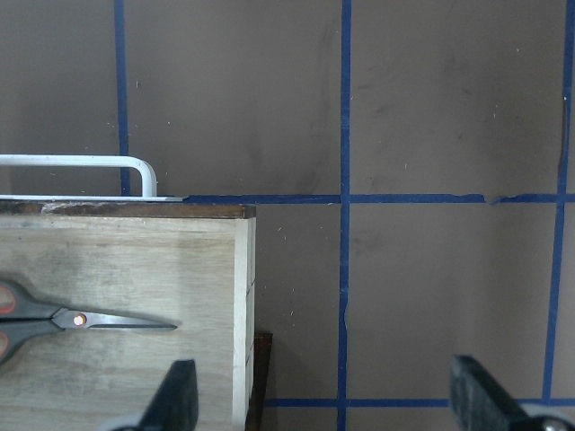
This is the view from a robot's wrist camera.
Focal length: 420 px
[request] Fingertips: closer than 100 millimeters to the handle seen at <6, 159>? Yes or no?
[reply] no
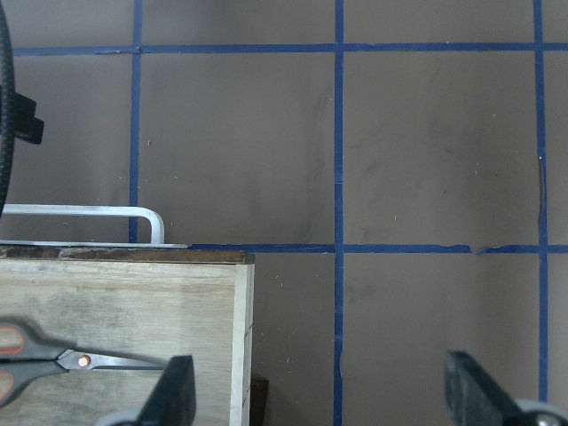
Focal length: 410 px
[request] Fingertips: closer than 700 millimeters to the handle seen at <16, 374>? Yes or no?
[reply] yes
